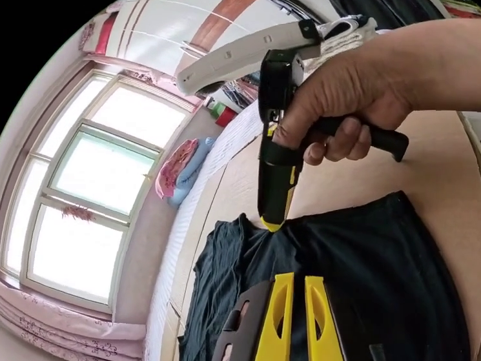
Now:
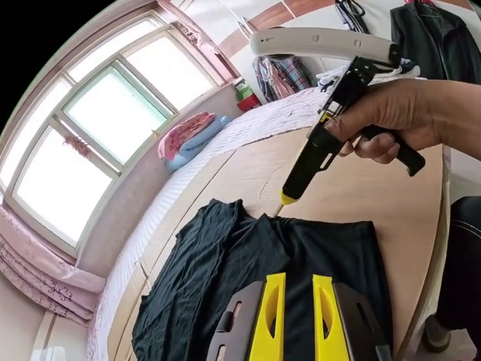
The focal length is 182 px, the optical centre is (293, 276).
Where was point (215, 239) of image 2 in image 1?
[229, 264]
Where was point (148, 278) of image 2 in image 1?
[180, 318]
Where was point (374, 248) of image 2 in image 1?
[418, 225]
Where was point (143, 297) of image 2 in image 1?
[180, 338]
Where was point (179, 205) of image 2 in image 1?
[191, 237]
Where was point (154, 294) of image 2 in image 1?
[189, 334]
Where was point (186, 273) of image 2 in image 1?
[211, 307]
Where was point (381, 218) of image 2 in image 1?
[411, 183]
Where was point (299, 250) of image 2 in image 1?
[322, 252]
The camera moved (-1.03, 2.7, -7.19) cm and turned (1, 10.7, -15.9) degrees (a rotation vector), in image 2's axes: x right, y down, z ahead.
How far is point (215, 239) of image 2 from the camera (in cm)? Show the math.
Match in image 1: (229, 264)
Lens distortion: too large to triangulate
Depth by eye ≈ 53.6 cm
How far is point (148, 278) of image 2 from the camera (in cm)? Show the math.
Match in image 1: (180, 318)
Lens distortion: too large to triangulate
Depth by eye ≈ 77.5 cm
